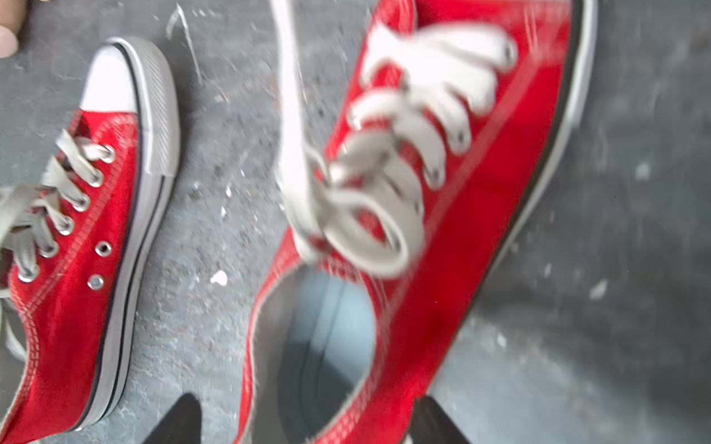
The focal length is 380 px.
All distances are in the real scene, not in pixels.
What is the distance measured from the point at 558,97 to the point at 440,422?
0.11 metres

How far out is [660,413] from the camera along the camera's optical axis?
0.500 ft

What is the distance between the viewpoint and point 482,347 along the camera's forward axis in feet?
0.57

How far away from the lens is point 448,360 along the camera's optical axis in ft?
0.59

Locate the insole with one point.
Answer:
(318, 343)

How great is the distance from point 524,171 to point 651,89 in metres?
0.07

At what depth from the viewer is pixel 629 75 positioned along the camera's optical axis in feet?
0.53

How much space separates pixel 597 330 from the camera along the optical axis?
0.16 m

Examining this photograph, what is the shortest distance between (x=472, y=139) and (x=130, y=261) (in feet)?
0.73

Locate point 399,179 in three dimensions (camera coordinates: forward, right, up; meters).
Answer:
(0.121, 0.013, 0.013)

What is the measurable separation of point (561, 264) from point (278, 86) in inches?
6.72

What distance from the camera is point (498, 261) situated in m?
0.17

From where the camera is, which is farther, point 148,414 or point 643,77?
point 148,414

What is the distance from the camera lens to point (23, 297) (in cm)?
19.1

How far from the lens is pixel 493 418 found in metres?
0.17

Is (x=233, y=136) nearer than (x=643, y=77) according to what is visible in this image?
No

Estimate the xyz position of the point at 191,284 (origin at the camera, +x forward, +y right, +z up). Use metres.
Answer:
(0.237, -0.107, -0.037)

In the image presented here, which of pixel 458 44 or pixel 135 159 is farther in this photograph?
pixel 135 159
